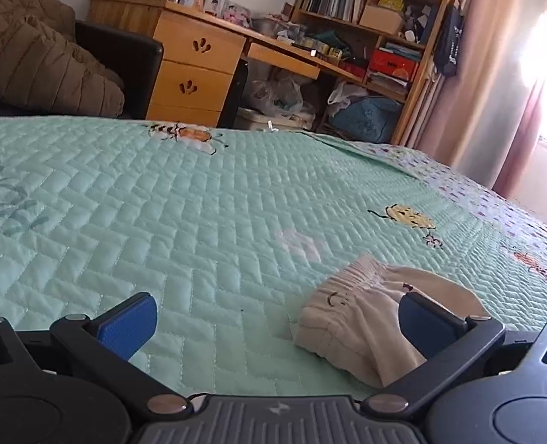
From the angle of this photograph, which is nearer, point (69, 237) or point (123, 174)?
point (69, 237)

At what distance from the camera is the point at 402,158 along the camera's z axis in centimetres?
108.1

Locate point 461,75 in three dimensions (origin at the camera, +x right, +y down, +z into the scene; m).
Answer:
(1.125, -0.870, 1.935)

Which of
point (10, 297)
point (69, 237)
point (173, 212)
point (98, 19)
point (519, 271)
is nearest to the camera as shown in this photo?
point (10, 297)

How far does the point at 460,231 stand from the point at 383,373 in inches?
17.98

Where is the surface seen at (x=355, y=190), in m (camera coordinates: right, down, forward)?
(0.114, -0.043, 0.520)

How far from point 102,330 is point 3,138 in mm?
271

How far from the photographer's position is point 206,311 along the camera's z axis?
19.9cm

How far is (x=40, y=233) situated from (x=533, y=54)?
249.0 cm

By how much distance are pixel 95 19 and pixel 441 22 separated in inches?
69.76

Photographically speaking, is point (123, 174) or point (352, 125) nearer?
point (123, 174)

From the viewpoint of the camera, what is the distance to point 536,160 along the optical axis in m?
1.901

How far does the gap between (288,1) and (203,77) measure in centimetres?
130.1

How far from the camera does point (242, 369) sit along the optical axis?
17.1cm

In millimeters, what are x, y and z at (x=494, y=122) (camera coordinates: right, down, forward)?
(1298, -575, 1893)

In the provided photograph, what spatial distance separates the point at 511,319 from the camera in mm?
324

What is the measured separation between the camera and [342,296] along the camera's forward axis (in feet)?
0.695

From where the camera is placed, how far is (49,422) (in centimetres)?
5.0

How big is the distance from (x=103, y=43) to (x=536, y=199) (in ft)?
7.804

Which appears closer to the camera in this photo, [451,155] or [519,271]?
[519,271]

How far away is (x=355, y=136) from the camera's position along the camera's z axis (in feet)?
6.921

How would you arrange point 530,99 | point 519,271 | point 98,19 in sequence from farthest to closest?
point 530,99 > point 98,19 > point 519,271

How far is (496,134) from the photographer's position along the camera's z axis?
6.216 ft
